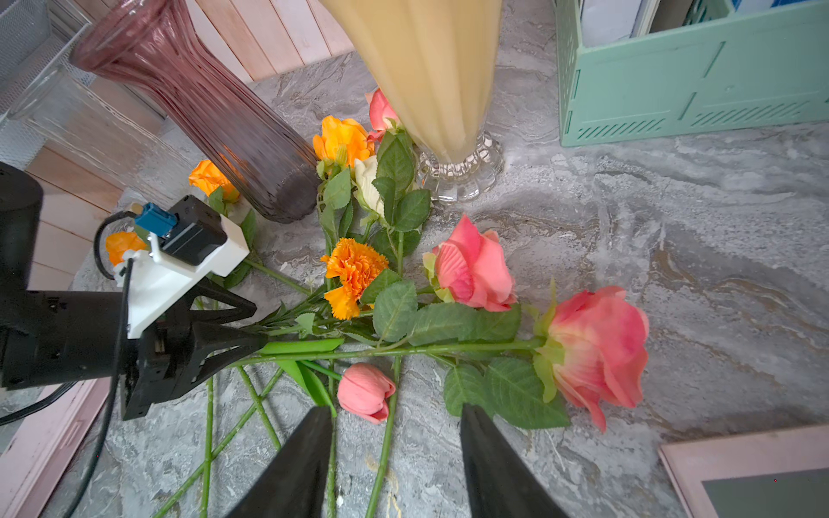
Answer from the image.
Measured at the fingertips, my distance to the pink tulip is 15 centimeters.
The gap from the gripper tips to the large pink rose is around 12 centimeters.
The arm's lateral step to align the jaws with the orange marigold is 4 centimeters to the left.
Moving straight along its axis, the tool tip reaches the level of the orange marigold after 15 centimeters.
